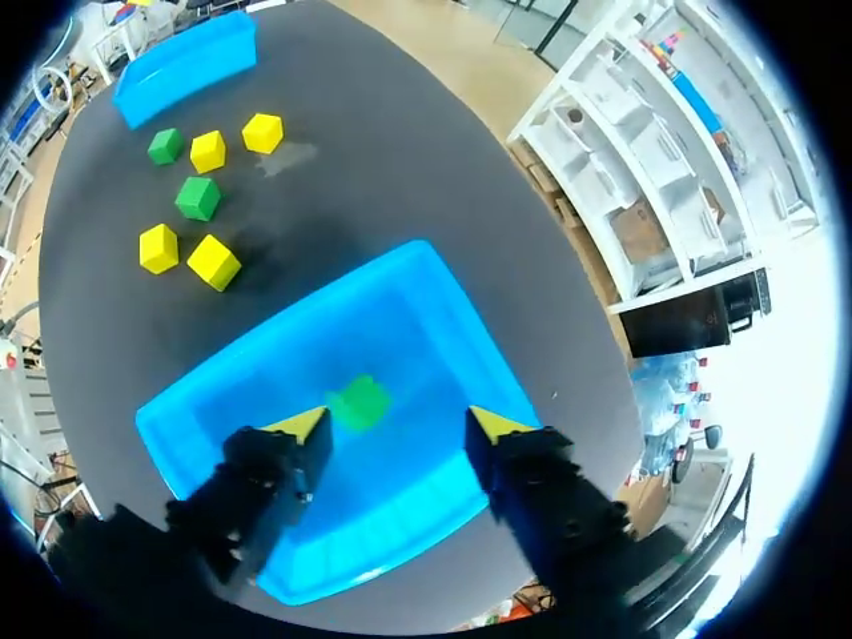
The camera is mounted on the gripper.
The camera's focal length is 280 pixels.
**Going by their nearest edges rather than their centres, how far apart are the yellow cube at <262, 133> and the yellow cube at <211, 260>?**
10.9cm

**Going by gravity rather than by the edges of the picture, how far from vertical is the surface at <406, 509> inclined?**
7°

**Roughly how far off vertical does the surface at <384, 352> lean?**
88°

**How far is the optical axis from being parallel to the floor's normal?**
18°

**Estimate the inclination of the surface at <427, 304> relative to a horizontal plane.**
86°

